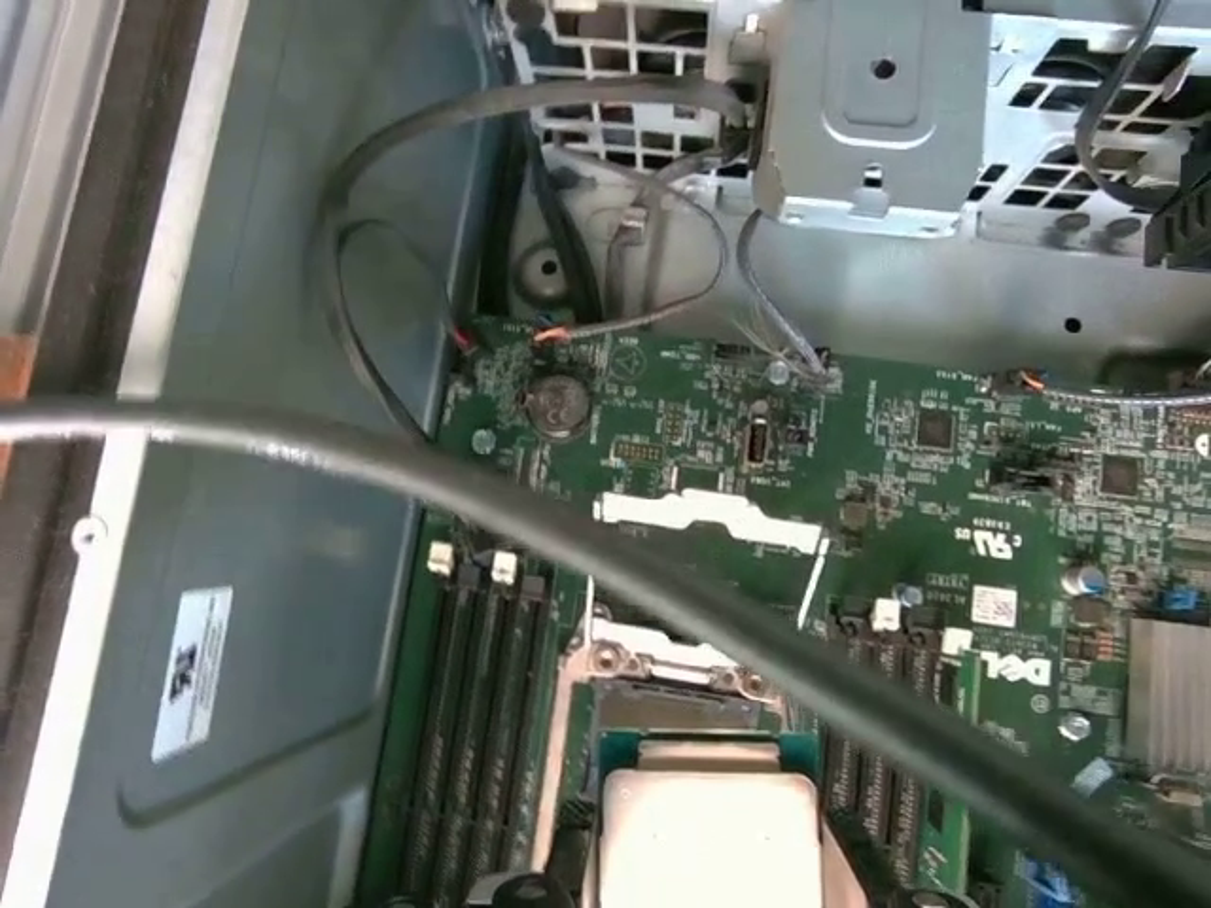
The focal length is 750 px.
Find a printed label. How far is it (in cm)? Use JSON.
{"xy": [195, 657], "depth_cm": 14.0}
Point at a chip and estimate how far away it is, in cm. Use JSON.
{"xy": [935, 424], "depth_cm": 24.2}
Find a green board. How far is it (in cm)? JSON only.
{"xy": [901, 458], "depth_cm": 24.2}
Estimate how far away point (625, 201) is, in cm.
27.8
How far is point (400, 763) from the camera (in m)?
0.239
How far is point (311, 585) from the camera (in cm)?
18.3
